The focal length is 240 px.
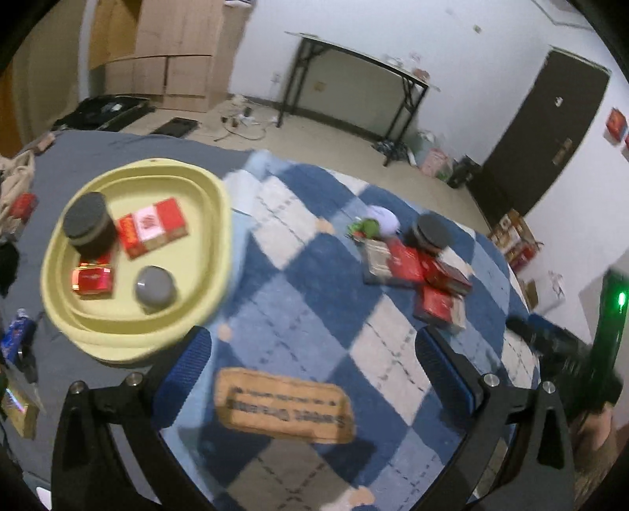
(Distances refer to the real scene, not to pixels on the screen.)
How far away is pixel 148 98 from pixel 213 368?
2015 millimetres

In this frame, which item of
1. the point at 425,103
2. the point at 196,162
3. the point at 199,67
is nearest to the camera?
the point at 196,162

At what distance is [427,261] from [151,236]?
1.244ft

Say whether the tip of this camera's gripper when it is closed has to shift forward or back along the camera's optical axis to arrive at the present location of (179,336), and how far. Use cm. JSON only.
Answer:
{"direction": "forward", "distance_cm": 6.9}

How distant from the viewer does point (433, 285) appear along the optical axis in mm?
319

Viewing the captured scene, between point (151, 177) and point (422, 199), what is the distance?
5.514 feet

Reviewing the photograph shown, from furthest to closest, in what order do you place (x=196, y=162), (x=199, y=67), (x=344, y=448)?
(x=199, y=67) → (x=196, y=162) → (x=344, y=448)

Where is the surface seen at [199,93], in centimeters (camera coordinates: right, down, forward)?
(-79.0, -121.3, 131.3)

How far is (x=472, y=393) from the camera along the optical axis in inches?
2.25

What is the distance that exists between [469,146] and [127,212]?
2.506 meters

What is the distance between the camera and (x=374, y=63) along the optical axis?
41.44 inches

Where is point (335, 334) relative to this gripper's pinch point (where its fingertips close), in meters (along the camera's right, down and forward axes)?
(0.032, 0.052, 0.144)

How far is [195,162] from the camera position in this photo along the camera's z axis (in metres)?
0.367

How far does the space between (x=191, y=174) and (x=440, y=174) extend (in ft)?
7.036

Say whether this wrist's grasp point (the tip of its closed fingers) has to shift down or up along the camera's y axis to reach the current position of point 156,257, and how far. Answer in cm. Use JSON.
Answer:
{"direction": "up", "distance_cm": 3.9}

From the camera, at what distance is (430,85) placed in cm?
107.6

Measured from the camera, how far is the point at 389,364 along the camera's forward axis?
0.874 feet

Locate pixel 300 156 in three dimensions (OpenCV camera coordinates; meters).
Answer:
(-0.047, -0.644, 1.400)

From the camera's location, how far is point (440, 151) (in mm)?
1671

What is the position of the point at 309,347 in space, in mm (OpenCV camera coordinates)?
(2, 97, 258)

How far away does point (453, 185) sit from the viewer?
1.871m

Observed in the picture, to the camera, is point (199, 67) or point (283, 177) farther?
point (199, 67)

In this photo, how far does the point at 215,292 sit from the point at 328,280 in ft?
0.476

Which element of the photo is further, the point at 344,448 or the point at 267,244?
the point at 267,244

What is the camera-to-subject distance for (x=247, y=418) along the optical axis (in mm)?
197

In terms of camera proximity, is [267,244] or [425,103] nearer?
[267,244]

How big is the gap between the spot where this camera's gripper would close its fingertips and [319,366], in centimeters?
14.4
